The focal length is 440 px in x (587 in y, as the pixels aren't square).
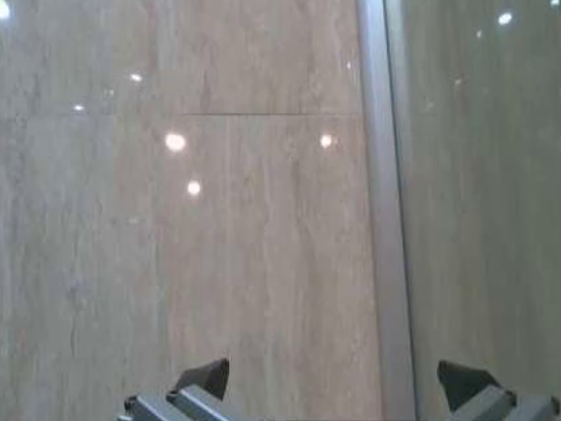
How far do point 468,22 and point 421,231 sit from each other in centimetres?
20.2

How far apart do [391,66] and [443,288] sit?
0.723ft

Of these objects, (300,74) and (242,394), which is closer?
(242,394)

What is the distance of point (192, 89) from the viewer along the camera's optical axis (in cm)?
56.6

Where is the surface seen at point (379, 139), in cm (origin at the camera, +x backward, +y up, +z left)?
(-55.4, 6.8, -12.8)

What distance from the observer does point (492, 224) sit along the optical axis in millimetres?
485

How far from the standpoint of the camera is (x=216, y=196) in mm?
545

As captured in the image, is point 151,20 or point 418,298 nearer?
point 418,298

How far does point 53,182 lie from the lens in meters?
0.533

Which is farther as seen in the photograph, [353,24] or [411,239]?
[353,24]

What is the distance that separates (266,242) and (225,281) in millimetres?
60

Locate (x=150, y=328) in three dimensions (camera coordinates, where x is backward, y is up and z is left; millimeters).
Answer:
(-512, -102, 147)

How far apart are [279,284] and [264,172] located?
0.352 feet

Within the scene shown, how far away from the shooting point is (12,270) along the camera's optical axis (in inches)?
20.17

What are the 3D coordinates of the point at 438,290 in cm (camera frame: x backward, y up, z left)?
(-51.1, -7.2, -19.2)

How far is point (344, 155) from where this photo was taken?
569 mm

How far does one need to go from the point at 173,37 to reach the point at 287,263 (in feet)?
0.863

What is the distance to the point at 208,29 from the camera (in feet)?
1.911

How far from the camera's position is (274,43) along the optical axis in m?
0.587

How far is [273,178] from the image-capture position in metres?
0.555

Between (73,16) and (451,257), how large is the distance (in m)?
0.518
